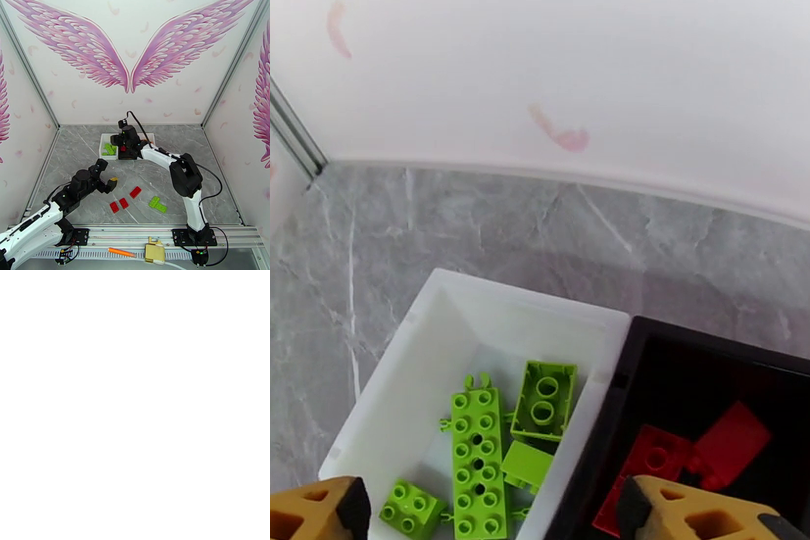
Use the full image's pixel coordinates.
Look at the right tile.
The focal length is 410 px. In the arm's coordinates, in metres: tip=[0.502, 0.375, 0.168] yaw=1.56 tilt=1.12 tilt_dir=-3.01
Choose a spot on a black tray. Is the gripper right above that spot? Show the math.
Black tray: at (723, 341)
Where the gripper would land: (550, 519)
Offset right in the picture ≈ 0.088 m
Offset up in the picture ≈ 0.067 m
Picture right, in the arm's axes = (cos(yaw), sin(yaw)) = (cos(1.56), sin(1.56)) = (0.011, 1.000)
Picture up, in the arm's axes = (-sin(yaw), cos(yaw)) = (-1.000, 0.011)
Move = offset right * picture right + offset up * picture up = 0.088 * (0.011, 1.000) + 0.067 * (-1.000, 0.011) = (-0.066, 0.089) m
Target = tip + move = (0.502, 0.375) + (-0.066, 0.089) = (0.436, 0.464) m
Distance to move = sqrt((-0.066)^2 + 0.089^2) = 0.111 m
Lined up (within 0.02 m)? 0.111 >= 0.02, so no
